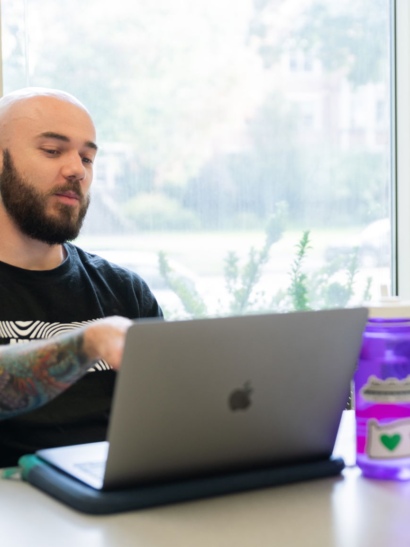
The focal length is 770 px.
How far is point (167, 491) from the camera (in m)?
0.88
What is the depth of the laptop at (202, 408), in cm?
84.5
